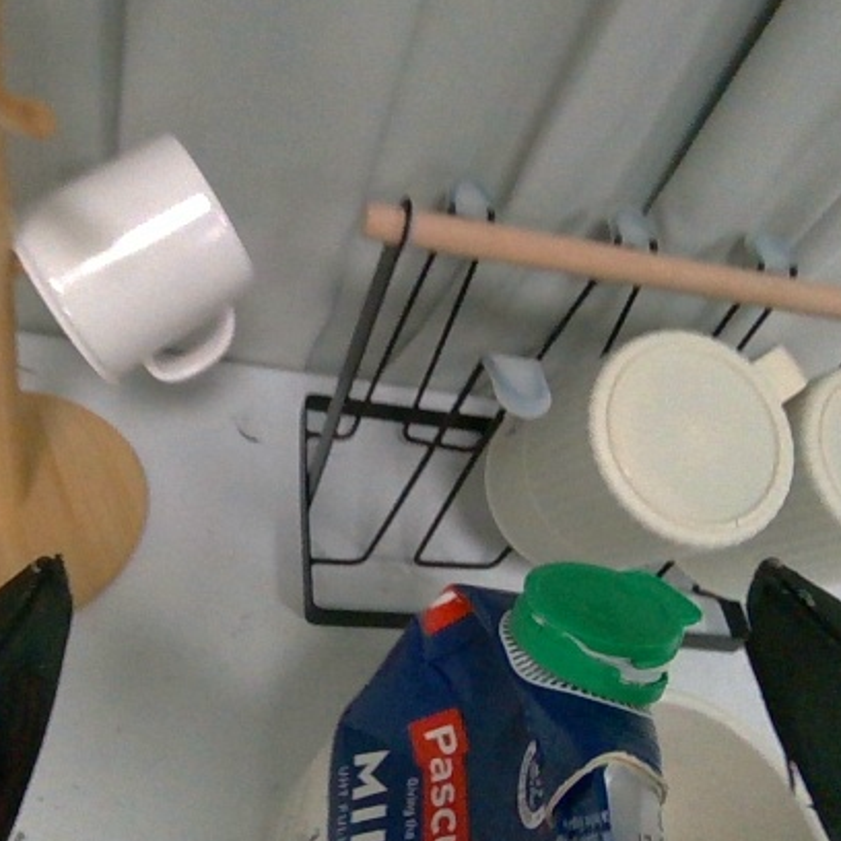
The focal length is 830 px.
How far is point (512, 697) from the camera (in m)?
0.15
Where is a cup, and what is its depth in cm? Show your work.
Pixel: (135, 256)
Endpoints: (61, 324), (227, 220)
Apparent size = √((227 − 61)² + (324 − 220)²) = 196 px
Physical size ≈ 6.5 cm
Distance from the camera = focal length × physical size ÷ apparent size = 830 × 6.5 ÷ 196 = 27.5 cm
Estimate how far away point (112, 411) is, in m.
0.42
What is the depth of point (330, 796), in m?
0.21
